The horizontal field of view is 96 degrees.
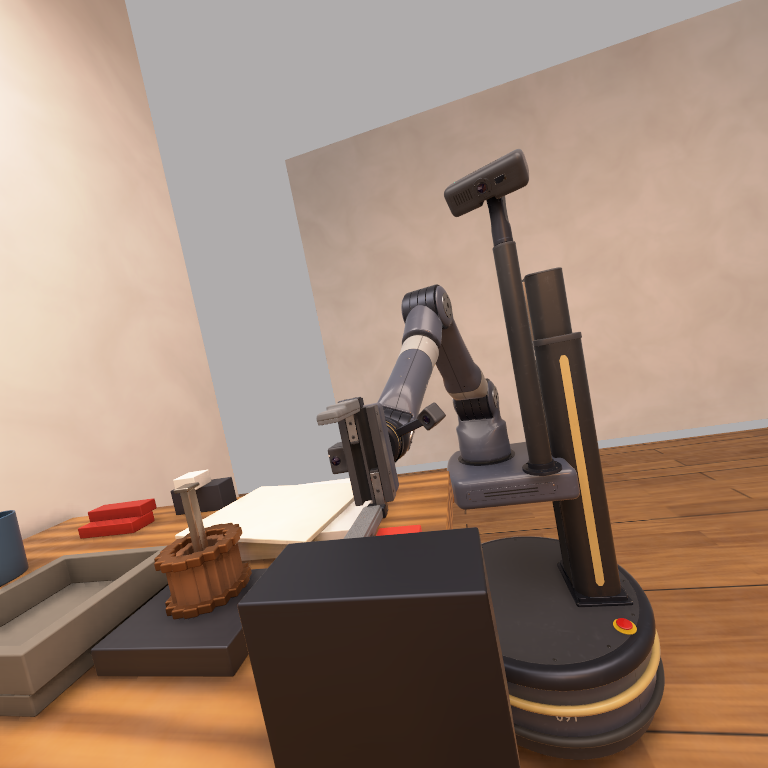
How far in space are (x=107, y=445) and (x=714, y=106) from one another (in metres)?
4.213

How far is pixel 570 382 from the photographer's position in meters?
0.878

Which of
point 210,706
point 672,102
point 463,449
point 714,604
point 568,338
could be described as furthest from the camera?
point 672,102

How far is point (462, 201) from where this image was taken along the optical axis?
0.777 metres

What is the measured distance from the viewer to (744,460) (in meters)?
2.067

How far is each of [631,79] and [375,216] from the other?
7.061 ft

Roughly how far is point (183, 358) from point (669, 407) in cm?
341.4

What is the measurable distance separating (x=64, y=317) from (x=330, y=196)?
8.610 feet

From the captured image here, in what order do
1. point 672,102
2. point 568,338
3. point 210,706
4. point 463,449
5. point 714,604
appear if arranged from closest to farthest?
1. point 210,706
2. point 568,338
3. point 463,449
4. point 714,604
5. point 672,102

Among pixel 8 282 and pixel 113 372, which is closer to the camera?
pixel 8 282

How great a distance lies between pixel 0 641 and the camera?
406 millimetres

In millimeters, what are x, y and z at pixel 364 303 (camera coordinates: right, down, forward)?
(-179, -740, 3173)

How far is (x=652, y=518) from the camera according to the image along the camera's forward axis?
1.675m

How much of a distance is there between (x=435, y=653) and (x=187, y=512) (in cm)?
32.2

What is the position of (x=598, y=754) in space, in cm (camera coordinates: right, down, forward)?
(47.9, 82.7, 77.1)

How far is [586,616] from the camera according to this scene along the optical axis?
886 mm

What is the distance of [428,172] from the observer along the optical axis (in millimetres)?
2951

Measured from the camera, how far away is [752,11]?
7.951ft

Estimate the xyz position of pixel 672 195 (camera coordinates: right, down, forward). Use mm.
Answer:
(2192, -1432, 2624)

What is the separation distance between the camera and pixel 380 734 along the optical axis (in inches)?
8.39

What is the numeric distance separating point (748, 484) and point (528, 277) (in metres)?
1.950

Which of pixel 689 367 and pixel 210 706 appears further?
pixel 689 367

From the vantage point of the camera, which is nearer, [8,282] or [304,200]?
[8,282]
